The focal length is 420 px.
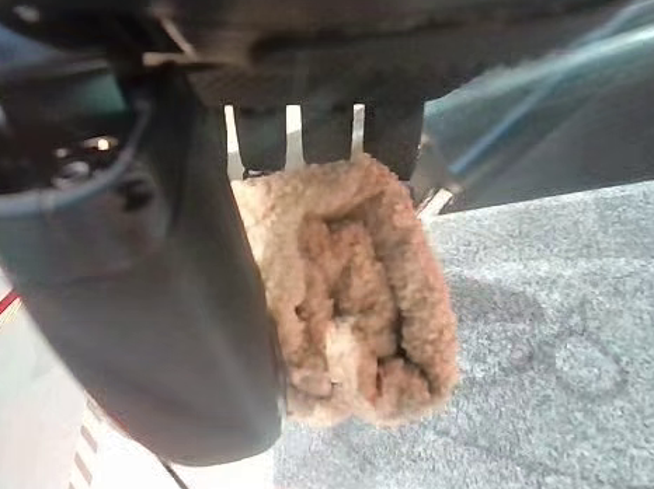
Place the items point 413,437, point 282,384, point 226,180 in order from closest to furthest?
point 226,180 < point 282,384 < point 413,437

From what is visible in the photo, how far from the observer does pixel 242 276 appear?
0.238 feet

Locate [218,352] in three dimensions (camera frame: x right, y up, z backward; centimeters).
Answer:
(-1.9, -1.8, -7.1)

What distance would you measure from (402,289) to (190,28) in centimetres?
7.1

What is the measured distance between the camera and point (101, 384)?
0.222 ft

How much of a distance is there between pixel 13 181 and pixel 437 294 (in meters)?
0.08

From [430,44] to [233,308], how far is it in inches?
1.96

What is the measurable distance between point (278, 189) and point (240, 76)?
4.1 centimetres

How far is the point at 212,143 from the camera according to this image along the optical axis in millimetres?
64

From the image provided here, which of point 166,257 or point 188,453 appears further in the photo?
point 188,453

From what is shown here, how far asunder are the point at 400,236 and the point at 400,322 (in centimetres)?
2.0

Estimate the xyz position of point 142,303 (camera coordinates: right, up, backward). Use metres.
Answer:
(-0.027, -0.009, -0.059)

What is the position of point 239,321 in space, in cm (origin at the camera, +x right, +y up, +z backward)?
(-1.6, -1.3, -7.4)

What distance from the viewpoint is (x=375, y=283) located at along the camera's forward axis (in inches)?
3.93

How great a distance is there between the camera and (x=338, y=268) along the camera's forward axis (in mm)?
99

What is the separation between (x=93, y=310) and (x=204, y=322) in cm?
1.6

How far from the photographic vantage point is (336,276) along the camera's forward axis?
3.88 inches

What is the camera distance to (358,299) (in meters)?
0.10

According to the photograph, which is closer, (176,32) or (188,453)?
(176,32)

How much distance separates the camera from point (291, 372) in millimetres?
92

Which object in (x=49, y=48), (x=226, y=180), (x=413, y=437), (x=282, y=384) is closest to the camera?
(x=49, y=48)

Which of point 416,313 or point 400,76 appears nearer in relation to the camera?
point 400,76

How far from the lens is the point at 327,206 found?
0.10m
